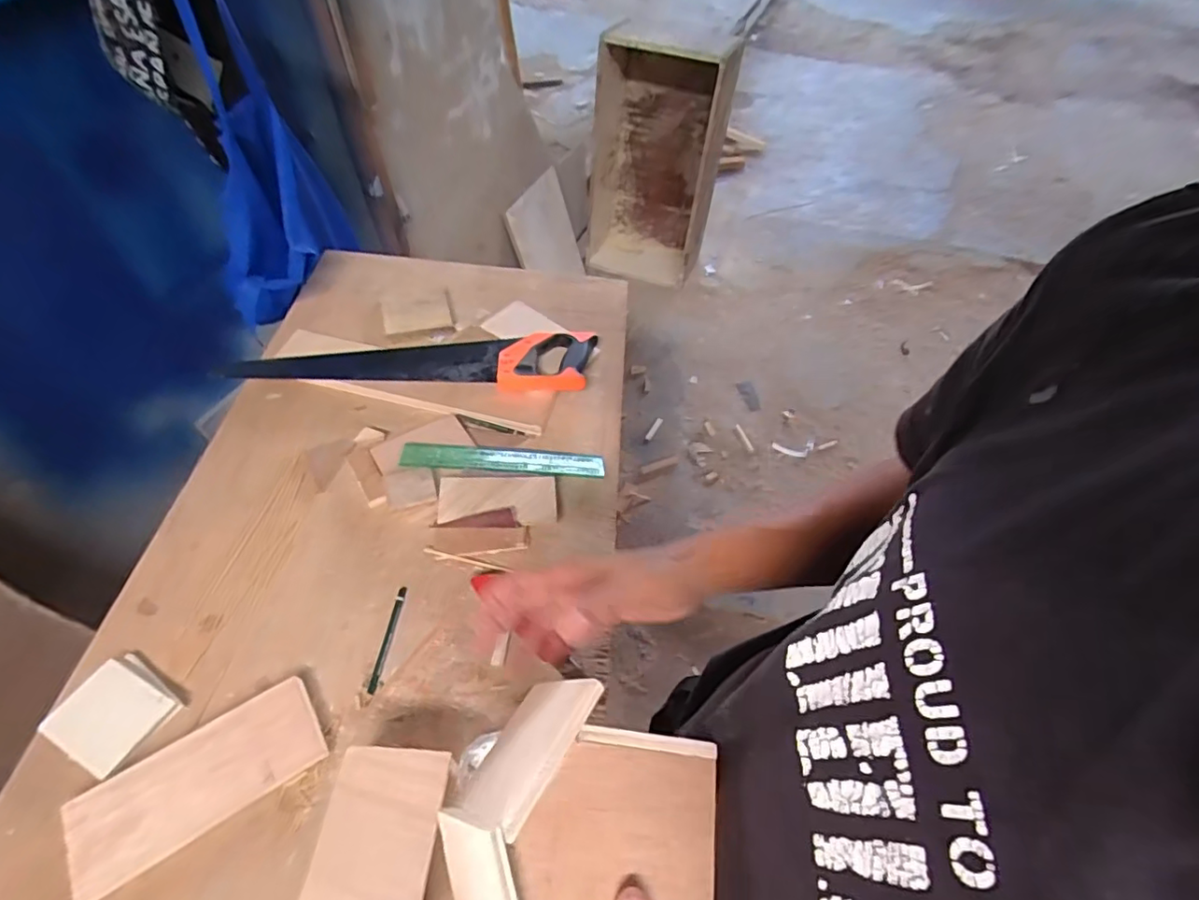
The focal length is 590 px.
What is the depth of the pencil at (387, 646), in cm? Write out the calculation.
Edge pixels: (405, 586), (368, 696)
Physical span across the view ≈ 12.4 cm
Span in the image = sqrt((405 - 368)^2 + (696 - 586)^2) = 116 px
Depth = focal length * physical span / span in the image = 590 * 12.4 / 116 = 63.1 cm
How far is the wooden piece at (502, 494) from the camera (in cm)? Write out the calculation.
Edge pixels: (436, 501), (557, 501)
Physical span across the view ≈ 14.6 cm
Span in the image = 557 - 436 = 121 px
Depth = focal length * physical span / span in the image = 590 * 14.6 / 121 = 71.2 cm
